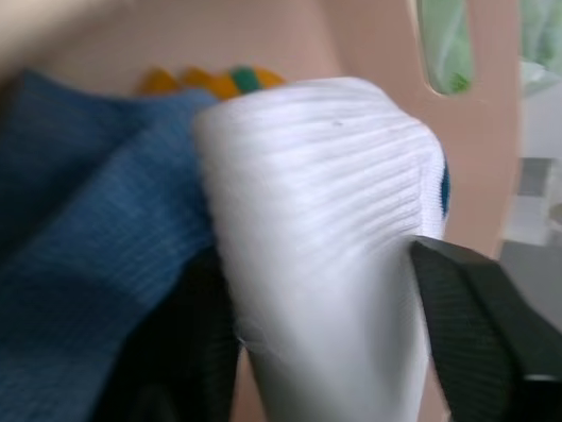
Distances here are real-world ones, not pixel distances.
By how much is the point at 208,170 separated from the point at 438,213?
0.234ft

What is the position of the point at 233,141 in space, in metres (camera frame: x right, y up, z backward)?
(-0.008, 0.011, -0.067)

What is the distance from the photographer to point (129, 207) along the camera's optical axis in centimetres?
8.4

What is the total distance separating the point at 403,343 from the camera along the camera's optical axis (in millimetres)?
91

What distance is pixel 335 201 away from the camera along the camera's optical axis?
0.254ft

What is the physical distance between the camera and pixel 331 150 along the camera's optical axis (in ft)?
0.26

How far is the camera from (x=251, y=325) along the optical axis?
6.9cm

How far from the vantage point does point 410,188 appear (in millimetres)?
100

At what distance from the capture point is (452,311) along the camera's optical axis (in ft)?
0.24

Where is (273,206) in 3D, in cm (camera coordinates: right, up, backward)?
(-0.1, 0.1, -6.7)

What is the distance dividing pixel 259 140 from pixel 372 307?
42 mm

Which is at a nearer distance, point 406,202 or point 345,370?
point 345,370

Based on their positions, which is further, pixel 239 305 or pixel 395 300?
pixel 395 300

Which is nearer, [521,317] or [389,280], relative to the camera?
[521,317]

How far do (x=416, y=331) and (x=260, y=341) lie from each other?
0.04 m

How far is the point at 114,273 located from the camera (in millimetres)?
83

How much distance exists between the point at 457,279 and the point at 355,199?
0.079ft
